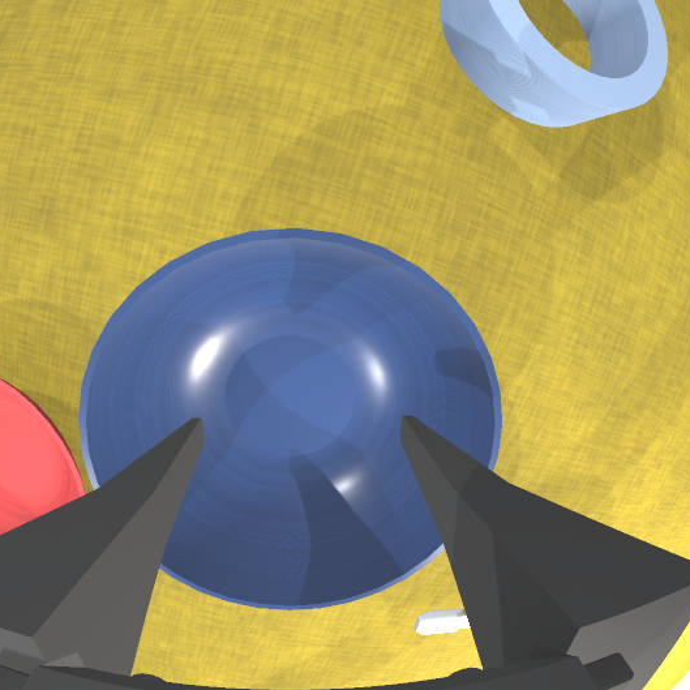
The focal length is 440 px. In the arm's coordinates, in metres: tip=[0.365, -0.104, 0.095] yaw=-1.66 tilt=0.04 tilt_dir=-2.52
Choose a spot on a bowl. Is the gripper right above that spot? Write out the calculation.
Bowl: at (291, 410)
Going straight down, the gripper lands at: (299, 386)
Error right in the image ≈ -0.004 m
Error up in the image ≈ -0.012 m
Image right, in the arm's axes = (cos(yaw), sin(yaw)) = (cos(-1.66), sin(-1.66)) = (-0.089, -0.996)
Image up, in the arm's axes = (-sin(yaw), cos(yaw)) = (0.996, -0.089)
Move = error right · image right + error up · image up = -0.004 · (-0.089, -0.996) + (-0.012) · (0.996, -0.089) = (-0.012, 0.005) m
New position = tip + move = (0.365, -0.104) + (-0.012, 0.005) = (0.353, -0.099) m
Length of the move = √((-0.012)² + 0.005²) = 0.013 m
Lined up (within 0.02 m)? 0.013 < 0.02, so yes
